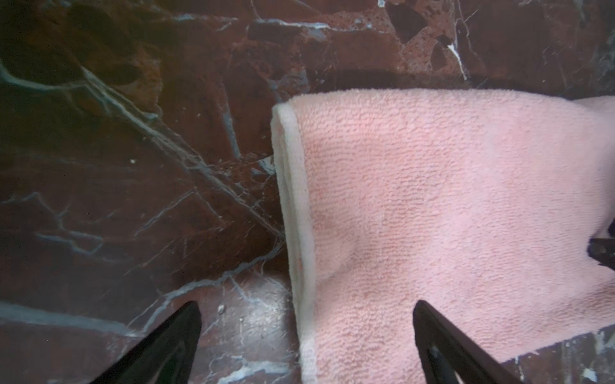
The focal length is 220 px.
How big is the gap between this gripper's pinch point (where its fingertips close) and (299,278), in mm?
24

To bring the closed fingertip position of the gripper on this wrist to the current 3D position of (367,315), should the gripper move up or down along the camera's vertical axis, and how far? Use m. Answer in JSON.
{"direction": "down", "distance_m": 0.019}

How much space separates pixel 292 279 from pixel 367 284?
0.05 meters

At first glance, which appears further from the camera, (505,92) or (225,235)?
(505,92)

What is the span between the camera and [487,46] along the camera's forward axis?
0.537 feet

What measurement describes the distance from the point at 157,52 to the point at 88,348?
13.8cm

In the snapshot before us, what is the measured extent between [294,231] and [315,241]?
0.01 m

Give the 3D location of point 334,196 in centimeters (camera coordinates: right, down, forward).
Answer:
(1.6, 0.3, 12.0)

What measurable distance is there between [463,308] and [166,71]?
0.22 m

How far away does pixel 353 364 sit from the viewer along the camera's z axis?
0.417 ft

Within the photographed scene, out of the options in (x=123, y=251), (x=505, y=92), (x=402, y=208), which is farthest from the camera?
(x=505, y=92)

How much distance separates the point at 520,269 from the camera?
0.520ft

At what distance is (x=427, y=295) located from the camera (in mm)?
139

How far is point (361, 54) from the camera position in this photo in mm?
135

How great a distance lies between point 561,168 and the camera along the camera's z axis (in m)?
0.17

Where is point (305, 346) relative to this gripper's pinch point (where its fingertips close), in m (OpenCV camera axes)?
(0.000, 0.029, 0.024)

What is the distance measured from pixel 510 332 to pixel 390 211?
135 millimetres

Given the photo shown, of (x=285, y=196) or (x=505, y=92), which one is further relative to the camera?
(x=505, y=92)

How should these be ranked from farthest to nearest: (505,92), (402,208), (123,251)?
(505,92), (402,208), (123,251)

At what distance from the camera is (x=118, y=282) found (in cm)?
10.6

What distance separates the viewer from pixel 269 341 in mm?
128

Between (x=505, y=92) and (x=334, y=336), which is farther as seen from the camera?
(x=505, y=92)

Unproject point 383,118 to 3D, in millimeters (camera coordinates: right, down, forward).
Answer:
(44, -39, 123)

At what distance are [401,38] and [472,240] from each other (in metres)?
0.14

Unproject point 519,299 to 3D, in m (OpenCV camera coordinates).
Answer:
(0.158, 0.075, 0.159)

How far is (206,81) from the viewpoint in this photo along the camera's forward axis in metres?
0.11

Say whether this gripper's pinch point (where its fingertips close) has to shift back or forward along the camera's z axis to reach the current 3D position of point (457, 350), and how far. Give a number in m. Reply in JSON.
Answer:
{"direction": "back", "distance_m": 0.028}
